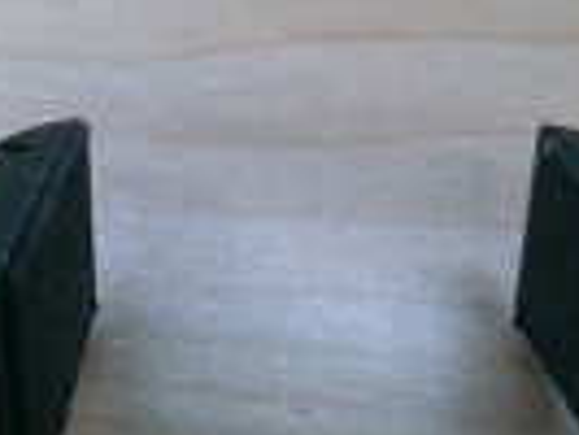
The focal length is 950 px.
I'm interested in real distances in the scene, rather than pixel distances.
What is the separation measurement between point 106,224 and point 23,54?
0.095ft

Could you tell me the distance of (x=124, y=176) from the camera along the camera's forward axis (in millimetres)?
121

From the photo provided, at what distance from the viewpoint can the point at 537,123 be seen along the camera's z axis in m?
0.13

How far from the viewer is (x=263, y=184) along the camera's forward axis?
0.397 ft

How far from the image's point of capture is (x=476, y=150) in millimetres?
125

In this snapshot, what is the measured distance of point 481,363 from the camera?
0.11 m

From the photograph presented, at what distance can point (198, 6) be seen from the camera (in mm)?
133

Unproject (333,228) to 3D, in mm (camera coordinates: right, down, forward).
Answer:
(5, 1, 119)

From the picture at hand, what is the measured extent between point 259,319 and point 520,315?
3.1cm

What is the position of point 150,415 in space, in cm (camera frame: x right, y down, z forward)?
(-1.6, 2.2, 10.8)

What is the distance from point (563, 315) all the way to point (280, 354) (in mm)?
34

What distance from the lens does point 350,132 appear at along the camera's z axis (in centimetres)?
12.5

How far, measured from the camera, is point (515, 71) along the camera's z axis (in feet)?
0.43

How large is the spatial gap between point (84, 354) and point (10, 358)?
4.1 centimetres

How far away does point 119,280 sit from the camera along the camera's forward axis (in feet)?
0.38

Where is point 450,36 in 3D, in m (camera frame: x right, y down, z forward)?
(0.022, -0.025, 0.132)
